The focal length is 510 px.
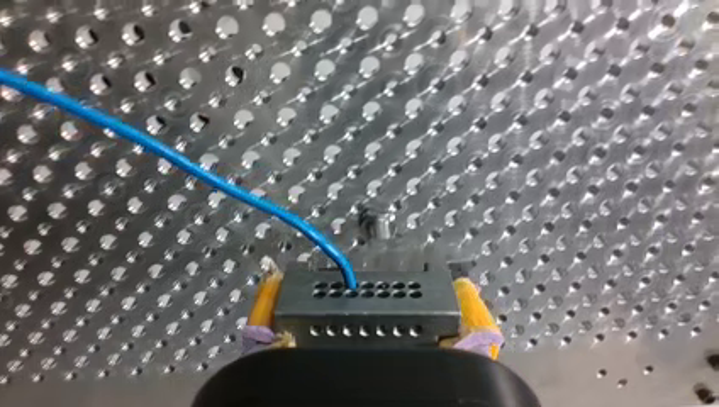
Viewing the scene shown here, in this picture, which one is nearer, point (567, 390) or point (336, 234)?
point (336, 234)

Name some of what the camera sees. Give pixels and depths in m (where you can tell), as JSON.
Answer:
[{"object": "blue cable", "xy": [195, 173]}, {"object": "short pin", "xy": [370, 223], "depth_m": 0.263}, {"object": "dark connector", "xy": [368, 317], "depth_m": 0.136}]

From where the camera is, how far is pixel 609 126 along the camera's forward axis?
0.803ft

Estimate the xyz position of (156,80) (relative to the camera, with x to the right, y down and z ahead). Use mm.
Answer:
(-91, -61, 228)

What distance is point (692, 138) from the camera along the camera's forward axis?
0.249 m

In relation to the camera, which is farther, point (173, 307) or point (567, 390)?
point (567, 390)

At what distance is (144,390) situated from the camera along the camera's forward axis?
31.8 centimetres

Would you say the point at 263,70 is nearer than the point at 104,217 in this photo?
Yes

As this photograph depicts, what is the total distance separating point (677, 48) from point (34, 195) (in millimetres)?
311

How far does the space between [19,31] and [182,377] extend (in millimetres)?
205

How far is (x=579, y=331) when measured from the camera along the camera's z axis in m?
0.306

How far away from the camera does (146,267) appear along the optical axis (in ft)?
0.902

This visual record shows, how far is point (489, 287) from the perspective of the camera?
28.9 cm

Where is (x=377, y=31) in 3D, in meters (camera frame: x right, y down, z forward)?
(0.007, -0.081, 0.221)

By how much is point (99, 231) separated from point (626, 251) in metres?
0.280

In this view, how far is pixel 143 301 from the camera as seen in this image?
28.5 centimetres

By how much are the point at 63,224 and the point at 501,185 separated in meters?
0.223

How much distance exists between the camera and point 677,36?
0.226 meters
